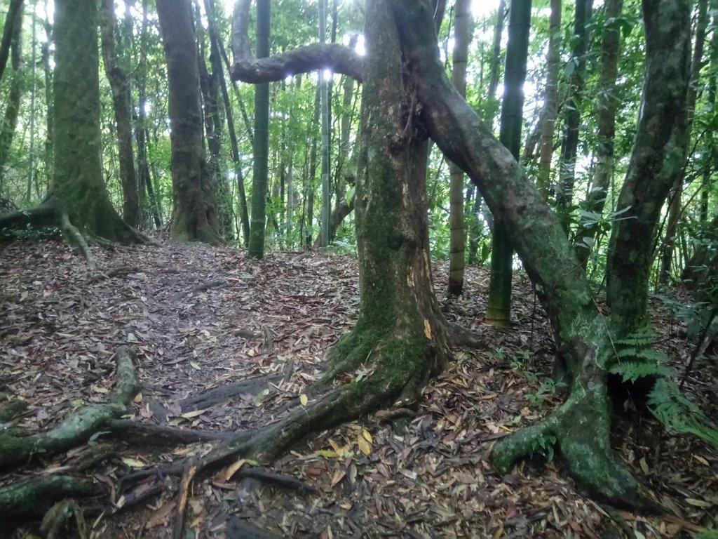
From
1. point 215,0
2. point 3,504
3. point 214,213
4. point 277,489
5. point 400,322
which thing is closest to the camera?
point 3,504

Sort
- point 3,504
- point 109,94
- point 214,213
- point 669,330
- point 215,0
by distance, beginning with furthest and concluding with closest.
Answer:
1. point 109,94
2. point 215,0
3. point 214,213
4. point 669,330
5. point 3,504

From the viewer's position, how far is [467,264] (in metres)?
8.45

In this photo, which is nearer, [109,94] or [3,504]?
[3,504]

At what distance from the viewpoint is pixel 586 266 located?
5.18 metres

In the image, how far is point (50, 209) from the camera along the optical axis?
7.07 metres

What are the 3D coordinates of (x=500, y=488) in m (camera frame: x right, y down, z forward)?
(0.86, 1.34, 2.88)

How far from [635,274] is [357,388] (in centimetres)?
214

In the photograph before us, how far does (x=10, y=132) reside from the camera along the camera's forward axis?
9969mm

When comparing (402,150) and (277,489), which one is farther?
(402,150)

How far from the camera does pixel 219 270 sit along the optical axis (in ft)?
22.0

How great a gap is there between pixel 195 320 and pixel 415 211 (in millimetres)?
2667

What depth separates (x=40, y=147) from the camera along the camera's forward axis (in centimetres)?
1534

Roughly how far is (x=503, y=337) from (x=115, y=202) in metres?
17.6

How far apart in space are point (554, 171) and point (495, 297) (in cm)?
175

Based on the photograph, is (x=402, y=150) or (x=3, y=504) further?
(x=402, y=150)

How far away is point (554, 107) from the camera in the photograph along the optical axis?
5555mm

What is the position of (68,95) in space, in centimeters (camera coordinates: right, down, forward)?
(-445, -266, 721)

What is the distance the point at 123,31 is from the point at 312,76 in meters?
5.66

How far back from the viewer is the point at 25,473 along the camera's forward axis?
8.82 feet

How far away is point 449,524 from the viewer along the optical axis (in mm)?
2684

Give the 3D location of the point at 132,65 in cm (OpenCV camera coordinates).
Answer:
(-625, -563, 1302)

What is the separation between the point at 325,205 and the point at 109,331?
587 cm
